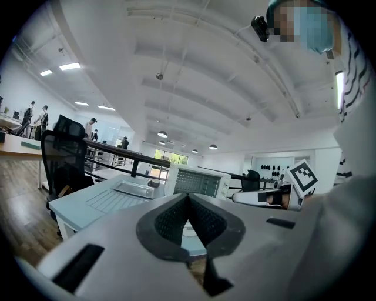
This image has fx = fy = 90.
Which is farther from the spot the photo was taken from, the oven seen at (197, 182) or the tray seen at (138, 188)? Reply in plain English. Of the oven seen at (197, 182) and the tray seen at (138, 188), the more distant from the viewpoint is the oven.
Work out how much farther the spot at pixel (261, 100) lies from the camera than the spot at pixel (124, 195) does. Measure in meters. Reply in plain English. The offset in depth of the spot at pixel (261, 100) relative to the spot at pixel (124, 195) is 1.93 meters.
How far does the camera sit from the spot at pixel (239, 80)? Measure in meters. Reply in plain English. The estimated depth of the spot at pixel (239, 80) from the camera is 2.03 meters.
